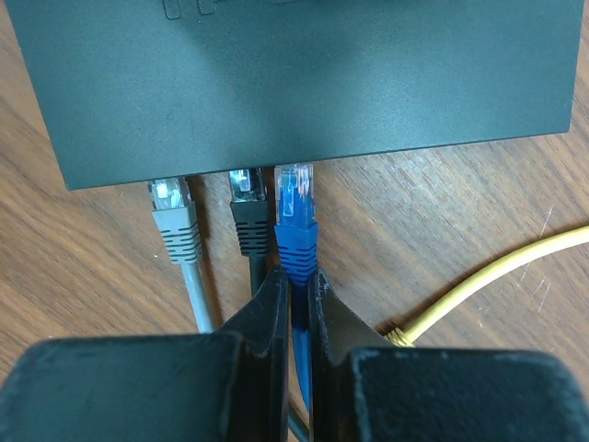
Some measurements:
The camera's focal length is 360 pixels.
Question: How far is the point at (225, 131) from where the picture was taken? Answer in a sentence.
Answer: It's roughly 109 millimeters from the lens.

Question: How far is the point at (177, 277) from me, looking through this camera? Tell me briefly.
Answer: 154 millimeters or so.

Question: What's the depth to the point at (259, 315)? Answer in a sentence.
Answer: The camera is 92 millimeters from the point at (259, 315).

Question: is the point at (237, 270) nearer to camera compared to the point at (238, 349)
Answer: No.

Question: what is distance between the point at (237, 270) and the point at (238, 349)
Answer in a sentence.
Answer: It comes to 115 millimeters.

